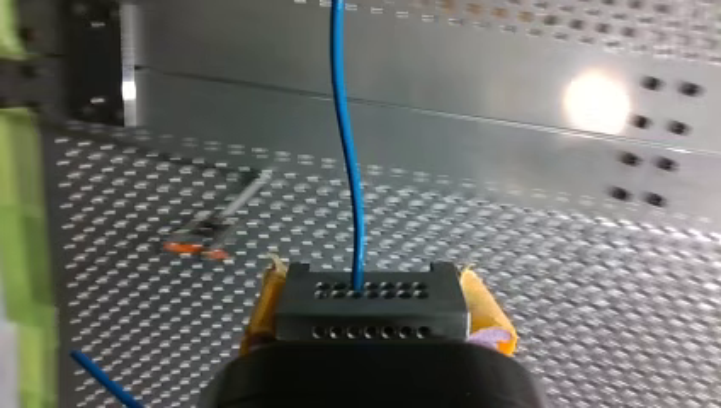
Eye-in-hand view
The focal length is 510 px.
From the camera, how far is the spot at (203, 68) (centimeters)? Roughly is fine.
The camera is 42 cm from the spot at (203, 68).
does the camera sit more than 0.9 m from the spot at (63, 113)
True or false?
false
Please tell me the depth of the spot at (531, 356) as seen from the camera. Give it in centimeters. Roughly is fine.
49 cm.
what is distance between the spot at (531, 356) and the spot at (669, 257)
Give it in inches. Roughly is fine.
Around 6 in.
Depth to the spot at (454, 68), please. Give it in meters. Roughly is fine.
Approximately 0.41 m.
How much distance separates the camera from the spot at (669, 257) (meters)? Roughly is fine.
About 0.45 m.
